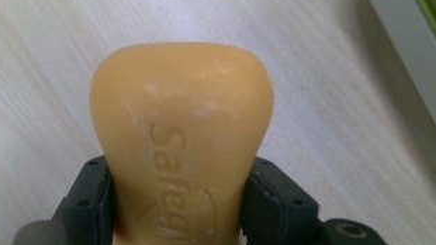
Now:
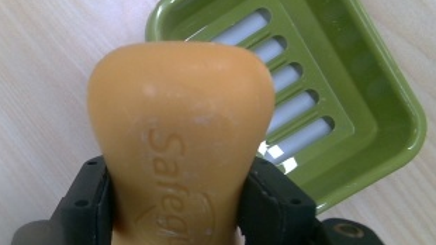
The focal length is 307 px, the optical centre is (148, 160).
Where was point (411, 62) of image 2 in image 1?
out of view
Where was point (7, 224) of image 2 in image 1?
hidden
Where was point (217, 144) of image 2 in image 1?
moved
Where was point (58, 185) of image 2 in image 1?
hidden
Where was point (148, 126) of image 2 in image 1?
moved
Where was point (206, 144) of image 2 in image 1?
moved
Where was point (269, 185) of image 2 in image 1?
on the gripper
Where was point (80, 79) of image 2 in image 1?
[248, 24]
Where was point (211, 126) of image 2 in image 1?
moved
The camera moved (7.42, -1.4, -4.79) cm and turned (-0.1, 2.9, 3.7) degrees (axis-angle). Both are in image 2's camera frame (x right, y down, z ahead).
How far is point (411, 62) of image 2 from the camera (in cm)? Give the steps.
In image 1: out of view, so can't triangulate
Estimated depth ≈ 17.4 cm
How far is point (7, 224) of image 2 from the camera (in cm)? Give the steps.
In image 1: hidden, so can't triangulate
Estimated depth ≈ 19.6 cm
